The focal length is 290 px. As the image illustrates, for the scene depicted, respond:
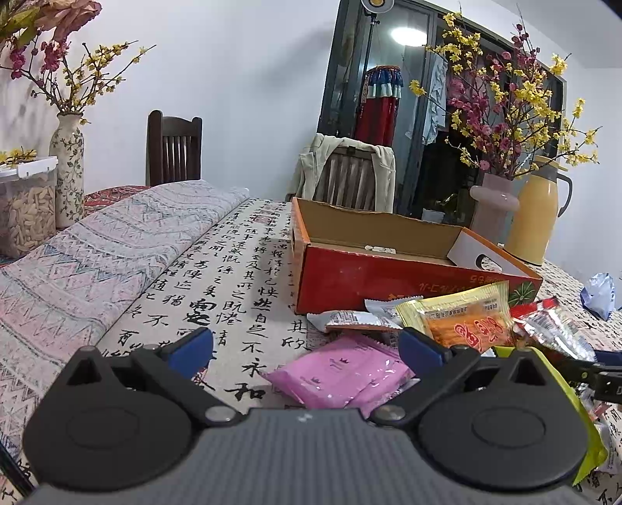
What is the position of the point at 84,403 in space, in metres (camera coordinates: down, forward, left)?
(0.036, 0.049, 0.055)

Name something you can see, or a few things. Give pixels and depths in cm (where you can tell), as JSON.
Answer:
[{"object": "counter", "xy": [241, 280], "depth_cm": 32.4}, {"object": "floral vase", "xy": [67, 171], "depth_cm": 33.7}, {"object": "pink packet", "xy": [342, 373], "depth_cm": 17.6}, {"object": "lime-green packet", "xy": [583, 420]}, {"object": "red-and-silver packet", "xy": [552, 330]}, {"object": "orange-and-yellow packet", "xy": [467, 319], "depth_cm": 24.3}]

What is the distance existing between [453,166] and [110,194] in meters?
3.565

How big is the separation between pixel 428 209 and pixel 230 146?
113.54 inches

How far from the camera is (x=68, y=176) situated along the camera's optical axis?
1.123 feet

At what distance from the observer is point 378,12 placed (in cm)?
117.4

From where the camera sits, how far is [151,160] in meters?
0.821

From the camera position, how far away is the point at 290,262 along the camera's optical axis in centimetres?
39.4

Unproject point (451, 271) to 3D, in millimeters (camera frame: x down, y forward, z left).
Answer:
(14, 268, -147)

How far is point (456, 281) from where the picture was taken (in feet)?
0.898

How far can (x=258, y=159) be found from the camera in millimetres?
1852

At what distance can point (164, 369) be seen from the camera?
77mm

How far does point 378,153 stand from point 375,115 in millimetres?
253

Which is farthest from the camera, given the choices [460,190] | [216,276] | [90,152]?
[460,190]

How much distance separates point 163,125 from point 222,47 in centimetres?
69.7

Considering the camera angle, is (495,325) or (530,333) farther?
(495,325)

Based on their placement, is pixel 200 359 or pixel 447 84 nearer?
pixel 200 359

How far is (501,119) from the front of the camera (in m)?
0.552
